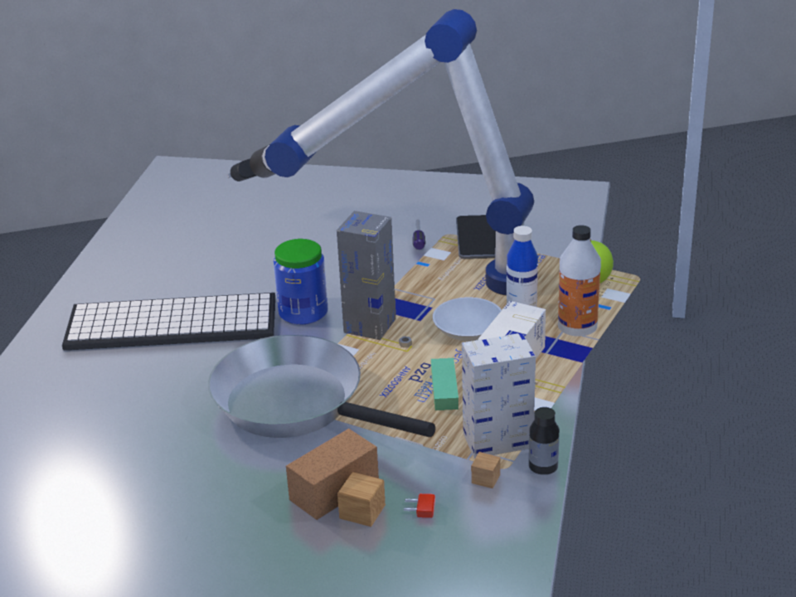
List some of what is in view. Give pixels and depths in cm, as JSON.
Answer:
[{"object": "cube", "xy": [485, 470], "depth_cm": 191.0}, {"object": "block", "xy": [444, 384], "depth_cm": 210.3}]

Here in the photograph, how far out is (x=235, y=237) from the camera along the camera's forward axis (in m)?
2.573

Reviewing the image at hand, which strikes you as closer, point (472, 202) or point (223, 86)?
point (472, 202)

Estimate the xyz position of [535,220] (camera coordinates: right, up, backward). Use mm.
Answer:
(266, 150, -2585)

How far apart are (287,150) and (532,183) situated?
66.5 cm

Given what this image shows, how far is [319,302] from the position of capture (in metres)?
2.291

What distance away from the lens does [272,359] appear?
86.36 inches

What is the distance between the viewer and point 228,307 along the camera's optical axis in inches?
91.73

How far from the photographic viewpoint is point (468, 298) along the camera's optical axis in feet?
7.546

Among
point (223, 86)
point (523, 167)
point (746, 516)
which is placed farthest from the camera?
point (523, 167)

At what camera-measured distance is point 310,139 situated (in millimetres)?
2243

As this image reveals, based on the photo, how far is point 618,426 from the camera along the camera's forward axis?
343.4cm

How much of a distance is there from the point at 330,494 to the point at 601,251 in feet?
2.421

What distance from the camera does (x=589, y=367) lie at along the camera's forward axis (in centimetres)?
365.9

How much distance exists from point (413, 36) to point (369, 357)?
7.957ft

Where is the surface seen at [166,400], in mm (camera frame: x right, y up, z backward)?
(-371, -163, -2134)

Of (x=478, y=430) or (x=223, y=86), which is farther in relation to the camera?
(x=223, y=86)

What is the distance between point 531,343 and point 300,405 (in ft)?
1.259
